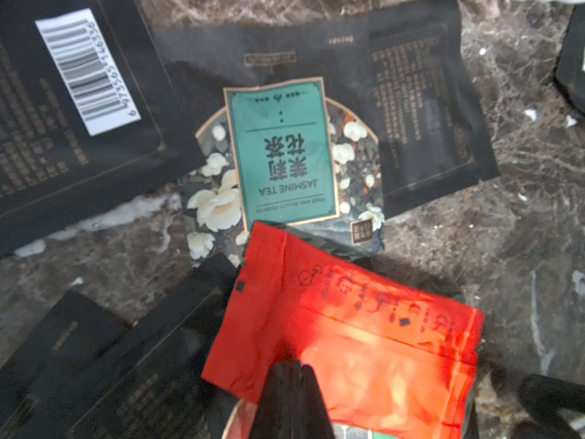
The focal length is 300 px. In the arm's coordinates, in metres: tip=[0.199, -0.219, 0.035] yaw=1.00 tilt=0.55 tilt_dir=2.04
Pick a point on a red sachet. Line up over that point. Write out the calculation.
Red sachet: at (385, 340)
Going straight down, the gripper lands at: (282, 350)
Gap right in the picture ≈ 0.033 m
Gap up in the picture ≈ 0.007 m
Picture right, in the arm's axes = (cos(yaw), sin(yaw)) = (cos(1.00), sin(1.00)) = (0.540, 0.841)
Picture up, in the arm's axes = (-sin(yaw), cos(yaw)) = (-0.841, 0.540)
Move = gap right × picture right + gap up × picture up = 0.033 × (0.540, 0.841) + 0.007 × (-0.841, 0.540) = (0.012, 0.032) m
Goal = tip + move = (0.199, -0.219) + (0.012, 0.032) = (0.211, -0.187) m
Length of the move = √(0.012² + 0.032²) = 0.034 m
Lined up before the move (within 0.02 m)? 0.034 ≥ 0.02, so no
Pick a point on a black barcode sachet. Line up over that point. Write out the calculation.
Black barcode sachet: at (71, 33)
Going straight down, the gripper lands at: (282, 350)
Gap right in the picture ≈ -0.069 m
Gap up in the picture ≈ 0.103 m
Picture right, in the arm's axes = (cos(yaw), sin(yaw)) = (cos(1.00), sin(1.00)) = (0.540, 0.841)
Picture up, in the arm's axes = (-sin(yaw), cos(yaw)) = (-0.841, 0.540)
Move = gap right × picture right + gap up × picture up = -0.069 × (0.540, 0.841) + 0.103 × (-0.841, 0.540) = (-0.124, -0.002) m
Goal = tip + move = (0.199, -0.219) + (-0.124, -0.002) = (0.075, -0.221) m
Length of the move = √((-0.124)² + (-0.002)²) = 0.124 m
Lined up before the move (within 0.02 m)? 0.124 ≥ 0.02, so no
